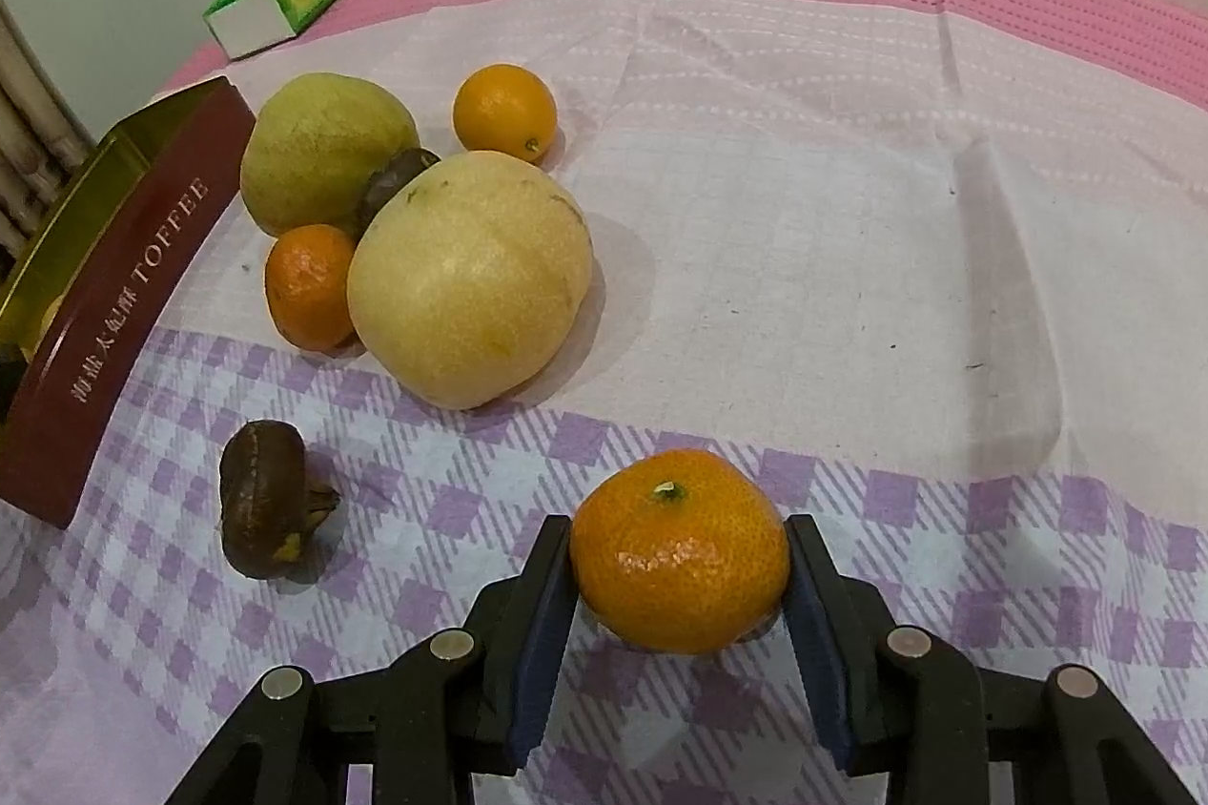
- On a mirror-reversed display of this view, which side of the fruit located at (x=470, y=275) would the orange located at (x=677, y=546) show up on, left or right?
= left
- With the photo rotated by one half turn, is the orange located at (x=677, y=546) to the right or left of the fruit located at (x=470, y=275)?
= left
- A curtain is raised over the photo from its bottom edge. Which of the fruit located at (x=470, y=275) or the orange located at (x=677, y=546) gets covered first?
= the orange
